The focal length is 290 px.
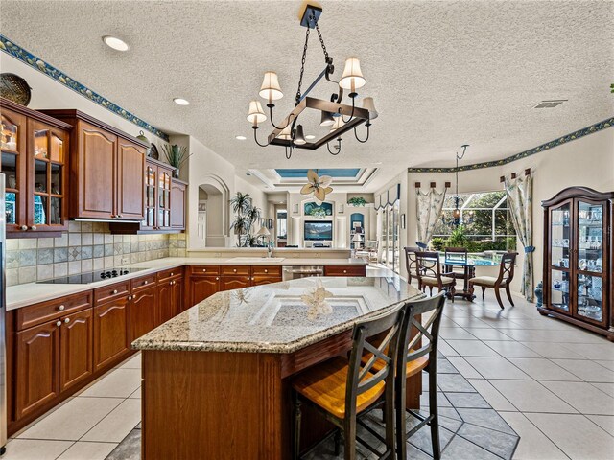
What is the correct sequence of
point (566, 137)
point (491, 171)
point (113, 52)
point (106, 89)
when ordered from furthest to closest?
point (491, 171)
point (566, 137)
point (106, 89)
point (113, 52)

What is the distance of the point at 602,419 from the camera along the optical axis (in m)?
2.13

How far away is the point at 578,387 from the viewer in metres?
2.54

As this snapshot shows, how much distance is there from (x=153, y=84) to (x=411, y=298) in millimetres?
3180

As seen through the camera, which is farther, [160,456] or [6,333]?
[6,333]

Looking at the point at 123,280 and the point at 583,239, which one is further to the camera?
the point at 583,239

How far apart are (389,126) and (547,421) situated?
3546mm

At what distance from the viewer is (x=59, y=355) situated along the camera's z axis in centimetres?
220

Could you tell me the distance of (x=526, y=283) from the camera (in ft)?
17.9

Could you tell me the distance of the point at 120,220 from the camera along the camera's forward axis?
10.3ft

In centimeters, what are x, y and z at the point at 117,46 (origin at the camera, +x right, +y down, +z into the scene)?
(-153, -149, 237)

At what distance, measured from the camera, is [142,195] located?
3453 mm

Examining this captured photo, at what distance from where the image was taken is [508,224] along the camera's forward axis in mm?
6398

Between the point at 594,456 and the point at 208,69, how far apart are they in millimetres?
4027

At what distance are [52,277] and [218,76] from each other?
2450 mm

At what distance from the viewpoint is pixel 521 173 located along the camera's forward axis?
5641 mm

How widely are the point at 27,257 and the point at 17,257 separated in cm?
8

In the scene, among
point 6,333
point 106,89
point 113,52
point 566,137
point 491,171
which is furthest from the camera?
point 491,171

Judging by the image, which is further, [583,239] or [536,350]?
[583,239]

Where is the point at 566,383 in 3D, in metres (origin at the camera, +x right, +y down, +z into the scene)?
(2.31, 1.37, 2.61)

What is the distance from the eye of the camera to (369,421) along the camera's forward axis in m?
2.03

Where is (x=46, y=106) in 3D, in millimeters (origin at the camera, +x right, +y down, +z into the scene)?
(-2418, -1145, 2721)

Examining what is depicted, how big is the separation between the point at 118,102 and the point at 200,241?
2.53 meters
